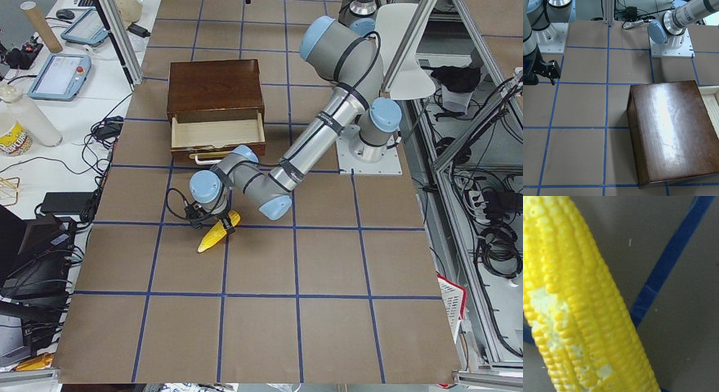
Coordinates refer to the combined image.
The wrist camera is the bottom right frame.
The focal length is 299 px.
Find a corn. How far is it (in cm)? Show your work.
Pixel: (574, 332)
Endpoints: (525, 316), (613, 279)
Span in pixels = sqrt((613 - 525)^2 + (316 - 279)^2) = 95 px
Actual span ≈ 4.8 cm
Distance = focal length * actual span / span in pixels = 299 * 4.8 / 95 = 15.1 cm
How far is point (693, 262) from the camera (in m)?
0.183
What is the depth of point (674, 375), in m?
0.202
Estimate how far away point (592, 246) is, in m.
0.151
